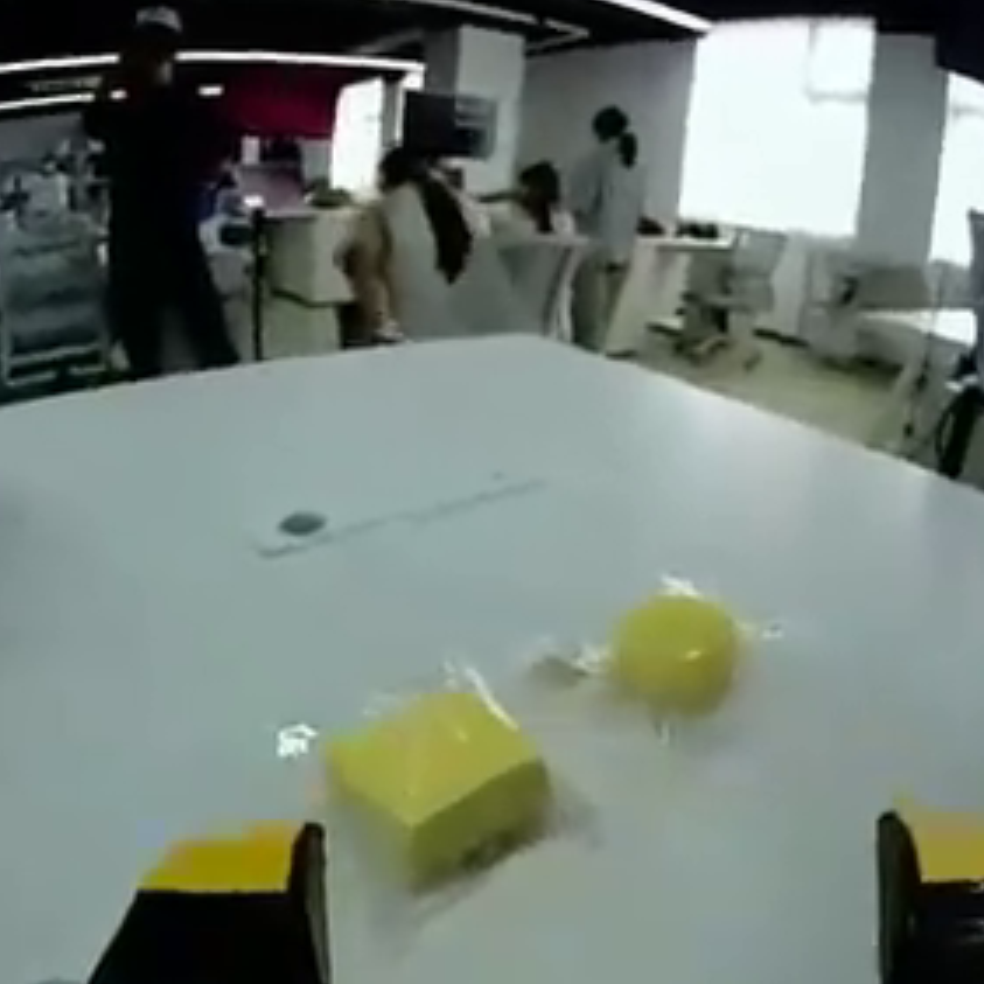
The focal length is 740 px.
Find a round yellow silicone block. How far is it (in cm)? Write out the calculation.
Position in the image: (681, 639)
Edges: (614, 654), (737, 654)
Span in pixels = 737 - 614 = 123 px
True span ≈ 7.8 cm
Depth = focal length · true span / span in pixels = 740 · 7.8 / 123 = 46.9 cm
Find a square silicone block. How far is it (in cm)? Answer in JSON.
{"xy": [439, 779], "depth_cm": 31.6}
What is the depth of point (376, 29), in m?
5.96
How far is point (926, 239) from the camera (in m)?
4.57
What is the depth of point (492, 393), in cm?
102.7
